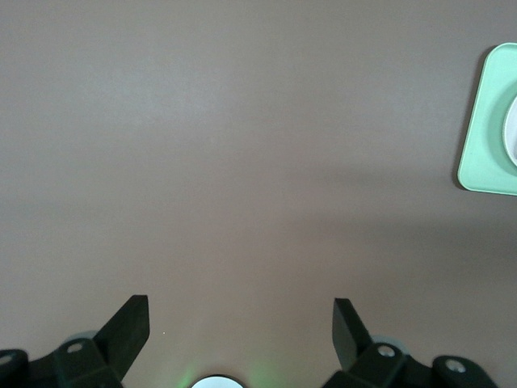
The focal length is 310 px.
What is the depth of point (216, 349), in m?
0.677
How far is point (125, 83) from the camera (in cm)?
57.9
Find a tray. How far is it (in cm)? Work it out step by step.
Pixel: (487, 170)
Edge pixels: (487, 56), (487, 191)
Size in pixels = 191 - 56 = 135 px
Actual size ~ 24.8 cm
Distance = focal length * actual size / size in pixels = 310 * 24.8 / 135 = 56.9 cm
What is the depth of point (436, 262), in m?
0.634
